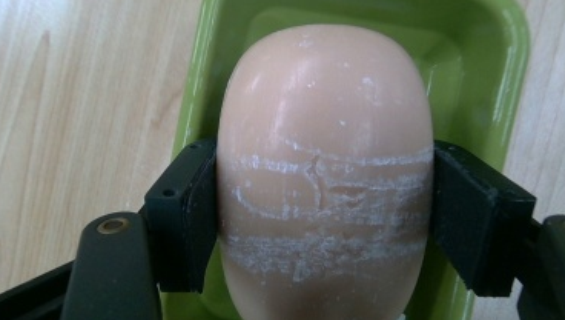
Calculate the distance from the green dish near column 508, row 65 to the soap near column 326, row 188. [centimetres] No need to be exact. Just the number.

6

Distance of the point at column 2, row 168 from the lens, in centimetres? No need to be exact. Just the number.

14

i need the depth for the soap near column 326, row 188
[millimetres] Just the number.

68

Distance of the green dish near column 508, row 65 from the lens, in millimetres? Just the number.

86

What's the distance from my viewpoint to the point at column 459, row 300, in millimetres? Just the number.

89

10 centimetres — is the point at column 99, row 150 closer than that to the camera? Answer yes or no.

No.

